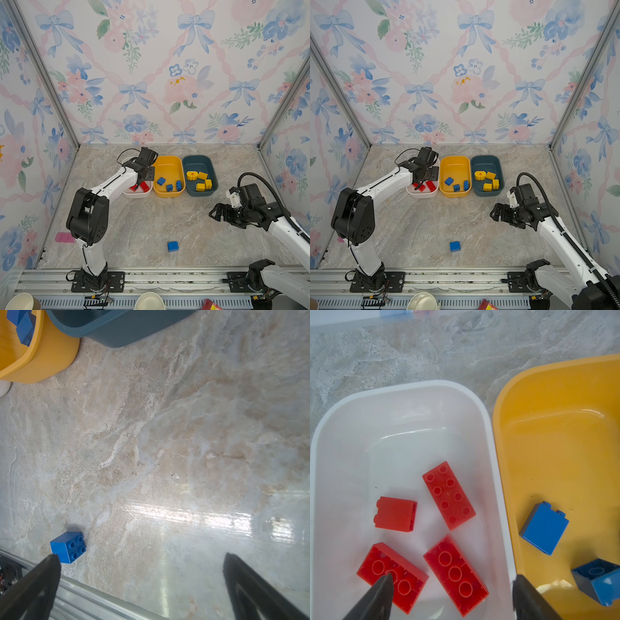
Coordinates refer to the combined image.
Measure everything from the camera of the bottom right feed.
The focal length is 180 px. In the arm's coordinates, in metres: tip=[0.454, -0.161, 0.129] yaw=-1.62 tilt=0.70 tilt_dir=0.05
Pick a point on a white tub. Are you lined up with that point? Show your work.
White tub: at (403, 392)
Going straight down, the gripper lands at: (458, 557)
Gap right in the picture ≈ -0.048 m
Gap up in the picture ≈ 0.143 m
Picture right, in the arm's axes = (cos(yaw), sin(yaw)) = (cos(-1.62), sin(-1.62)) = (-0.049, -0.999)
Picture up, in the arm's axes = (-sin(yaw), cos(yaw)) = (0.999, -0.049)
Move = gap right × picture right + gap up × picture up = -0.048 × (-0.049, -0.999) + 0.143 × (0.999, -0.049) = (0.145, 0.041) m
New position = tip + move = (0.454, -0.161) + (0.145, 0.041) = (0.599, -0.120) m
Length of the move = √(0.145² + 0.041²) = 0.151 m
Lined up (within 0.02 m)? 0.151 ≥ 0.02, so no
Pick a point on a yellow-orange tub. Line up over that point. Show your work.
Yellow-orange tub: at (592, 395)
Going straight down, the gripper lands at: (458, 557)
Gap right in the picture ≈ 0.148 m
Gap up in the picture ≈ 0.154 m
Picture right, in the arm's axes = (cos(yaw), sin(yaw)) = (cos(-1.62), sin(-1.62)) = (-0.049, -0.999)
Picture up, in the arm's axes = (-sin(yaw), cos(yaw)) = (0.999, -0.049)
Move = gap right × picture right + gap up × picture up = 0.148 × (-0.049, -0.999) + 0.154 × (0.999, -0.049) = (0.147, -0.155) m
New position = tip + move = (0.454, -0.161) + (0.147, -0.155) = (0.601, -0.316) m
Length of the move = √(0.147² + (-0.155)²) = 0.214 m
Lined up before the move (within 0.02 m)? 0.214 ≥ 0.02, so no
